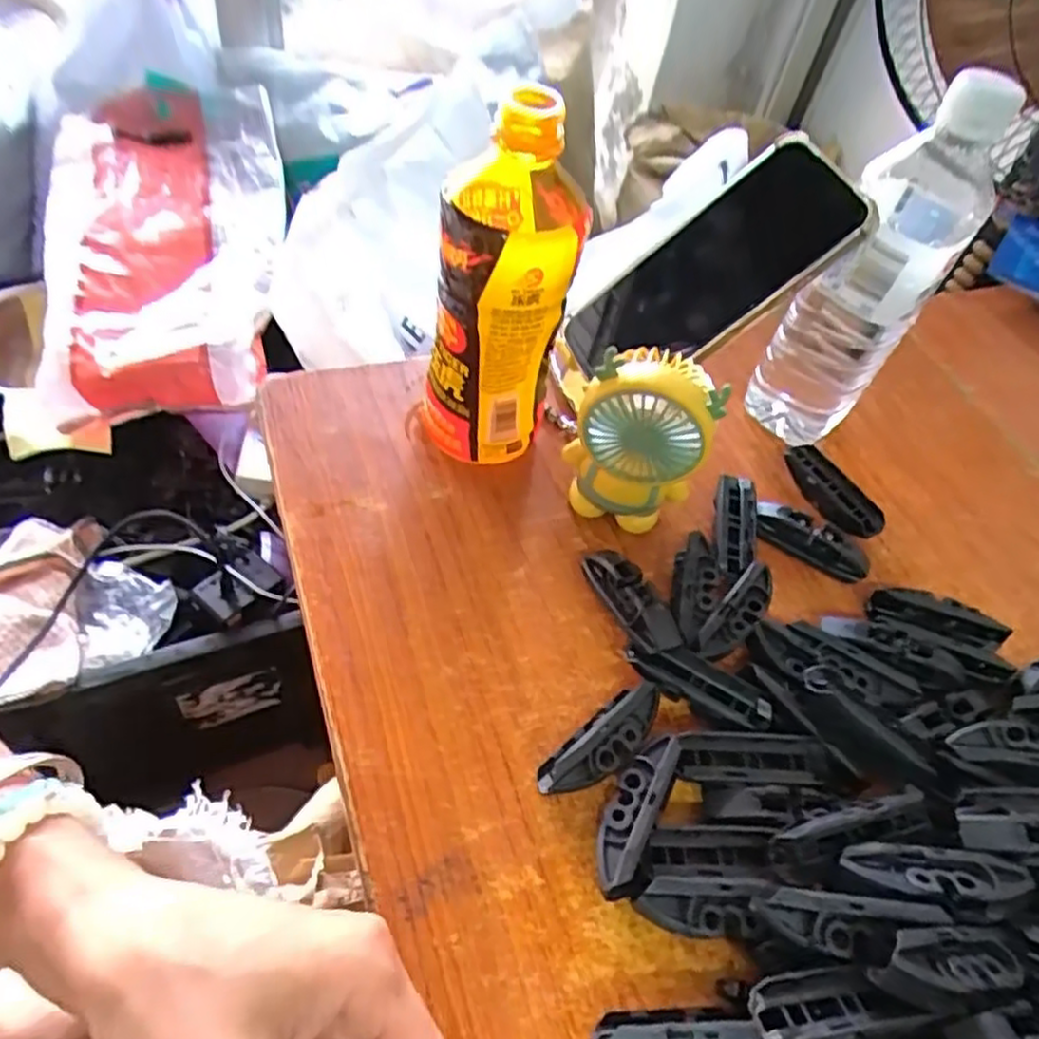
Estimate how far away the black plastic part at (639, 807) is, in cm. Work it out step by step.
Opposite edges: (672, 736), (607, 899)
Physical size parallel to the image plane: about 7.5 cm
Size in the image = sqrt((672 - 607)^2 + (899 - 736)^2) = 175 px
Focal length: about 720 px
Depth = focal length * physical size / size in the image = 720 * 7.5 / 175 = 30.9 cm
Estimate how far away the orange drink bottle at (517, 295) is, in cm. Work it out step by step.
Opposite edges: (527, 81), (493, 465)
Physical size parallel to the image plane: about 20.4 cm
Size in the image = sqrt((527 - 493)^2 + (465 - 81)^2) = 386 px
Depth = focal length * physical size / size in the image = 720 * 20.4 / 386 = 38.1 cm
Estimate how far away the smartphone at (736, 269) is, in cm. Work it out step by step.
Opposite edges: (587, 376), (838, 169)
Physical size parallel to the image plane: about 18.4 cm
Size in the image = sqrt((838 - 587)^2 + (376 - 169)^2) = 325 px
Depth = focal length * physical size / size in the image = 720 * 18.4 / 325 = 40.8 cm
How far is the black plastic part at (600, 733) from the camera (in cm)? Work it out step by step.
Opposite edges: (541, 794), (656, 687)
Physical size parallel to the image plane: about 7.0 cm
Size in the image = sqrt((656 - 541)^2 + (794 - 687)^2) = 157 px
Depth = focal length * physical size / size in the image = 720 * 7.0 / 157 = 32.1 cm
